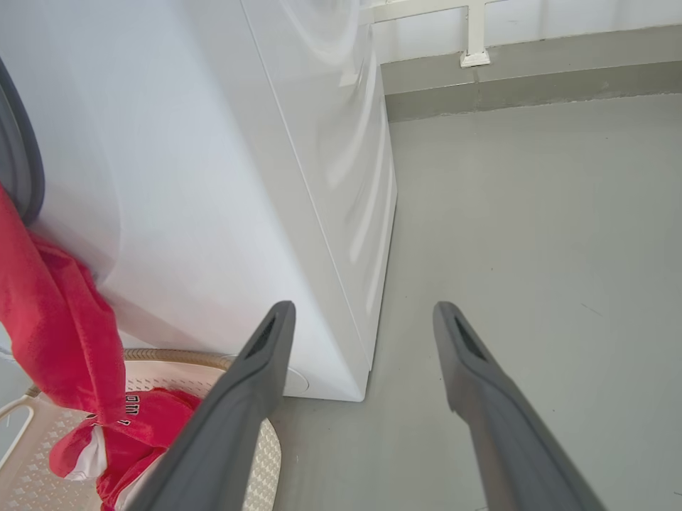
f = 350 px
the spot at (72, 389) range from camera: 11.5 inches
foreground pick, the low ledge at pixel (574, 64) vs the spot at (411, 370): the spot at (411, 370)
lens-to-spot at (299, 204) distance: 9.5 inches
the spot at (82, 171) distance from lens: 9.2 inches
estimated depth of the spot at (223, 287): 10.8 inches
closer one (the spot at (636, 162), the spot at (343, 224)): the spot at (343, 224)
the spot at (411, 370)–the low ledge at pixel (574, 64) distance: 32.8 inches
